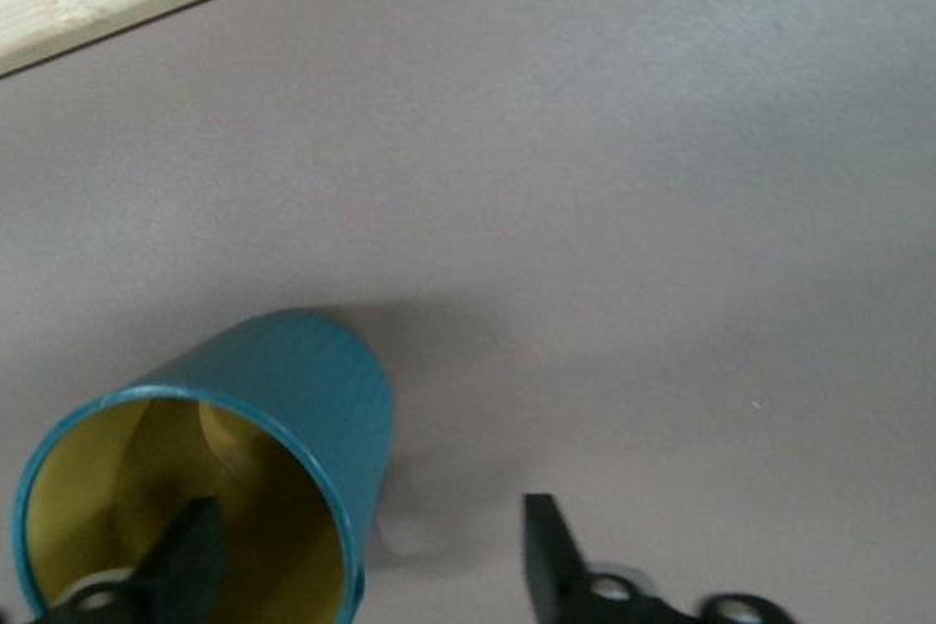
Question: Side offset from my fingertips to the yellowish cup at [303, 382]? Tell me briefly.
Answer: Roughly 1.8 cm to the left for the yellowish cup at [303, 382].

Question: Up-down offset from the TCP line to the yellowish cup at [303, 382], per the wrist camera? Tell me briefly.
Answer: Target offset 3.4 cm up.

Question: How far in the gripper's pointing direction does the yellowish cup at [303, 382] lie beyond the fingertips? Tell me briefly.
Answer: The yellowish cup at [303, 382] is 0.6 cm ahead.

